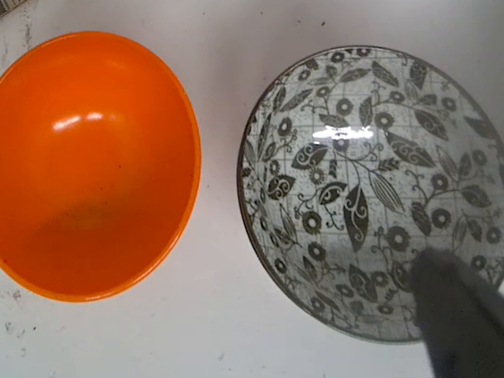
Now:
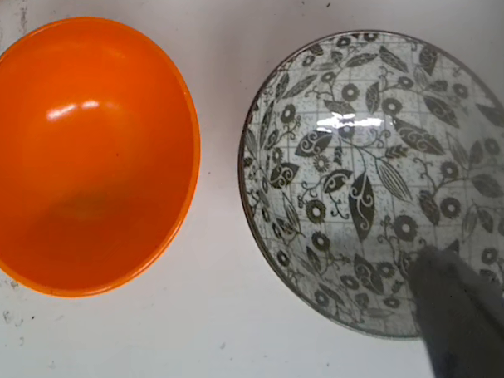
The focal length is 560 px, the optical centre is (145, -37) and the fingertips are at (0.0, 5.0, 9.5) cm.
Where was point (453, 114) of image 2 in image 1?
[443, 127]
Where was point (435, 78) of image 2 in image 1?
[425, 92]
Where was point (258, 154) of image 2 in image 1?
[256, 165]
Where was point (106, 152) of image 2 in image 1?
[109, 163]
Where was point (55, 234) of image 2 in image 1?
[59, 242]
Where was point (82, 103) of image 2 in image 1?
[86, 115]
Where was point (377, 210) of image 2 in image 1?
[371, 221]
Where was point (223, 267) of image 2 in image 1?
[222, 277]
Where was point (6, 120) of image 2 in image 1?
[12, 131]
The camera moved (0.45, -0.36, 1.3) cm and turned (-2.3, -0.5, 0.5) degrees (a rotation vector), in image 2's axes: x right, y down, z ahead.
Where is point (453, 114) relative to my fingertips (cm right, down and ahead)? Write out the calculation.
Same point in image 1: (443, 127)
Lens distortion: small, but non-square pixels can throw off triangulation
Depth by eye: about 26.1 cm
Right of the camera: about 14.4 cm
Down from the camera: about 6.6 cm
From the fingertips = (right, down, depth) - fingertips = (14.4, 6.6, 26.1) - (0.0, 5.0, 9.5) = (14.4, 1.6, 16.6) cm
Between the fingers? no
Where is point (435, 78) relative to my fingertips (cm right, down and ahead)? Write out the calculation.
Same point in image 1: (425, 92)
Lens distortion: small, but non-square pixels can throw off triangulation
Depth by eye: about 26.0 cm
Right of the camera: about 13.5 cm
Down from the camera: about 5.0 cm
From the fingertips = (right, down, depth) - fingertips = (13.5, 5.0, 26.0) - (0.0, 5.0, 9.5) = (13.5, 0.0, 16.5) cm
Between the fingers? no
